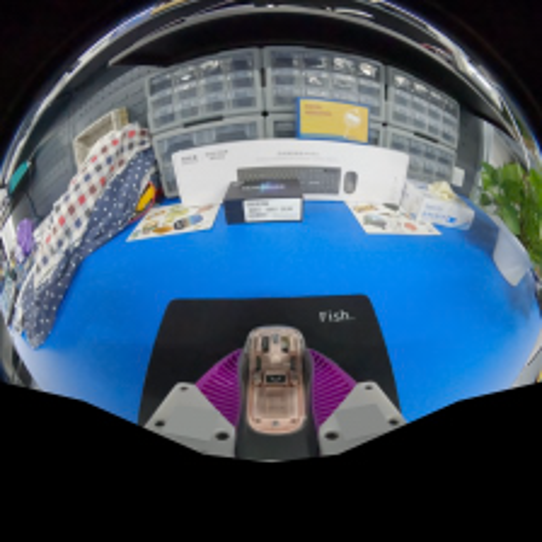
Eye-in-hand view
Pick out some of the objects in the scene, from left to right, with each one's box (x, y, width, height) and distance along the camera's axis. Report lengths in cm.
- sticker sheet: [128, 203, 92, 39]; 43.5 cm
- black mouse pad: [138, 295, 261, 131]; 22.4 cm
- clear plastic drawer cabinet: [152, 116, 112, 82]; 41.4 cm
- white keyboard box: [172, 138, 237, 68]; 40.8 cm
- small black box: [223, 179, 79, 46]; 36.5 cm
- clear plastic drawer cabinet: [266, 114, 119, 34]; 39.4 cm
- yellow box: [298, 99, 70, 44]; 33.2 cm
- sticker sheet: [346, 203, 94, 32]; 39.9 cm
- clear plastic drawer cabinet: [385, 126, 70, 55]; 40.7 cm
- white tissue pack: [402, 179, 72, 51]; 35.7 cm

